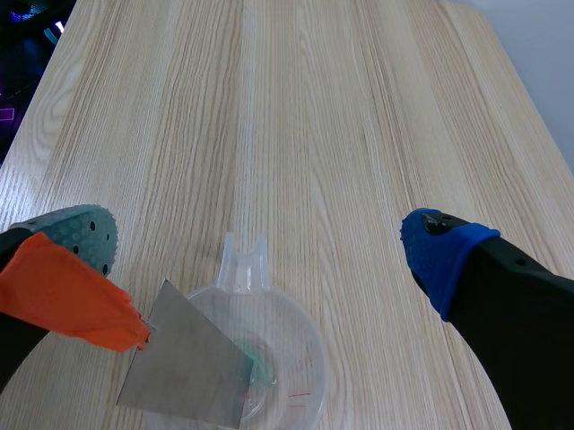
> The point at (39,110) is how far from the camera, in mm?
Approximately 343mm.
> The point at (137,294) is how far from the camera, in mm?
Approximately 275mm.
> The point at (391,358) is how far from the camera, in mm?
Approximately 284mm.
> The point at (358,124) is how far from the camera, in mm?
Approximately 409mm.
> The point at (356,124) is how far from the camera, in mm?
Approximately 408mm.
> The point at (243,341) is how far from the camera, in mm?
Approximately 270mm.
